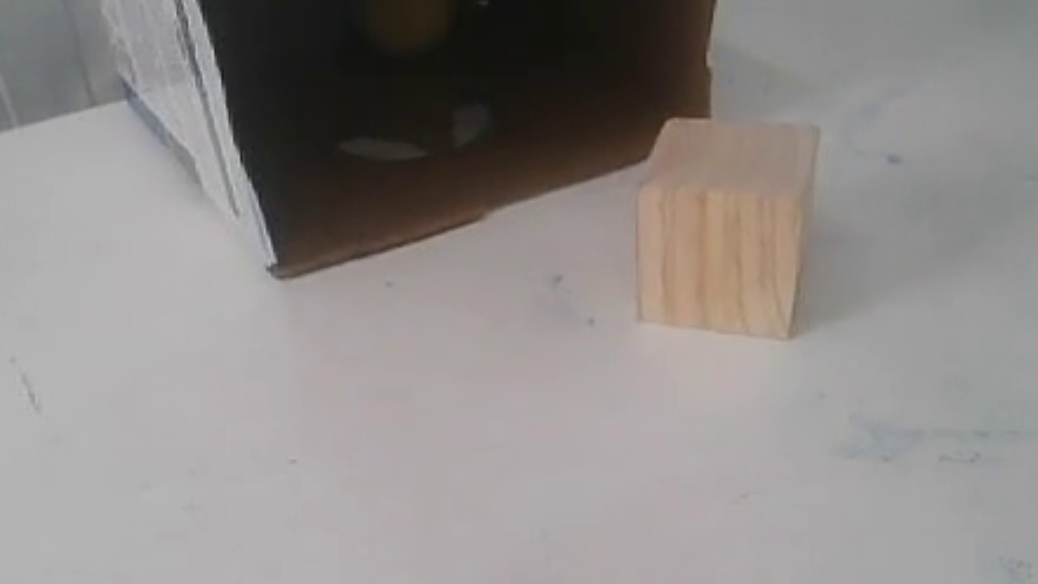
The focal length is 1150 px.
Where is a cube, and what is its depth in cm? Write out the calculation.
Position in the image: (728, 194)
Opposite edges: (712, 327), (732, 128)
Size in pixels = sqrt((732 - 712)^2 + (327 - 128)^2) = 200 px
Actual size ≈ 7.9 cm
Distance from the camera = focal length * actual size / size in pixels = 1150 * 7.9 / 200 = 45.4 cm
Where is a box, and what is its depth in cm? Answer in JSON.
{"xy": [549, 5], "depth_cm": 50.2}
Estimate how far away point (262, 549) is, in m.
0.364
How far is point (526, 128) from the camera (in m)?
0.531
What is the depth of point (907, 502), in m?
0.366
